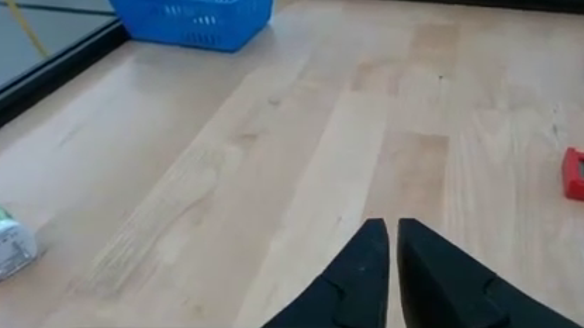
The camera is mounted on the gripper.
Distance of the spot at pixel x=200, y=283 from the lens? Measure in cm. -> about 25.1 centimeters
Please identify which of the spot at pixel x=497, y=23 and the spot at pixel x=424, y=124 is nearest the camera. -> the spot at pixel x=424, y=124
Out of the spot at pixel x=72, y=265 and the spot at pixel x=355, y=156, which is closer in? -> the spot at pixel x=72, y=265
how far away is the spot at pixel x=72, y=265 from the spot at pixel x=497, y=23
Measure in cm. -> about 46.6 centimeters
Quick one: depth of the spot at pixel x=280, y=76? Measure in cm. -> about 42.4 centimeters
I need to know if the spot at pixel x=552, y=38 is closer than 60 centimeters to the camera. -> yes
